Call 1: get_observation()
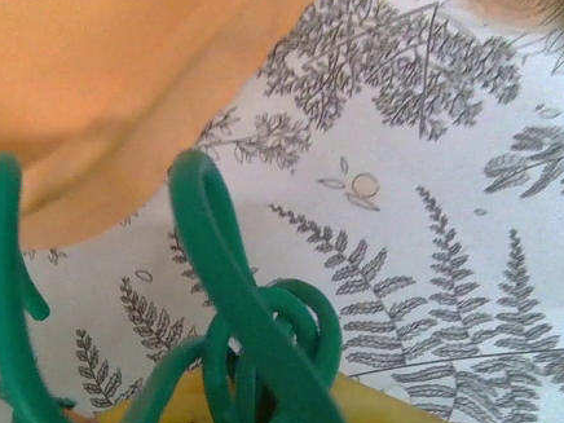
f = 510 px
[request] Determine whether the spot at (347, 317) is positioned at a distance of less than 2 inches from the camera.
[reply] No
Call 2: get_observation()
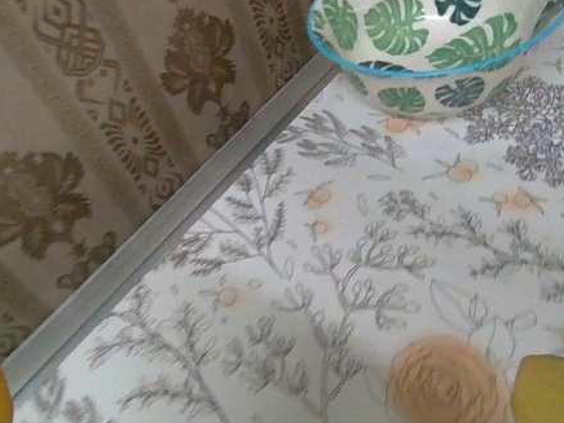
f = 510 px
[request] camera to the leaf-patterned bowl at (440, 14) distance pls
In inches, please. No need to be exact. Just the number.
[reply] 12
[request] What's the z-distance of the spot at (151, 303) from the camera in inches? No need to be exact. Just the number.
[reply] 9
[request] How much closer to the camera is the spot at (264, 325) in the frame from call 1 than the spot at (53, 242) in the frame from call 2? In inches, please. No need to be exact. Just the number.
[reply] 10
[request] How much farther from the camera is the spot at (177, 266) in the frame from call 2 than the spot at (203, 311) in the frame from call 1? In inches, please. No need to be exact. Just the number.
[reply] 4
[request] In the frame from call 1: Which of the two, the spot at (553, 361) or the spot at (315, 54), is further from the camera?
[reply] spot at (315, 54)
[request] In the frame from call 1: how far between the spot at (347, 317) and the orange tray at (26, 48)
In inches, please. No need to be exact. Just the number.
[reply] 5
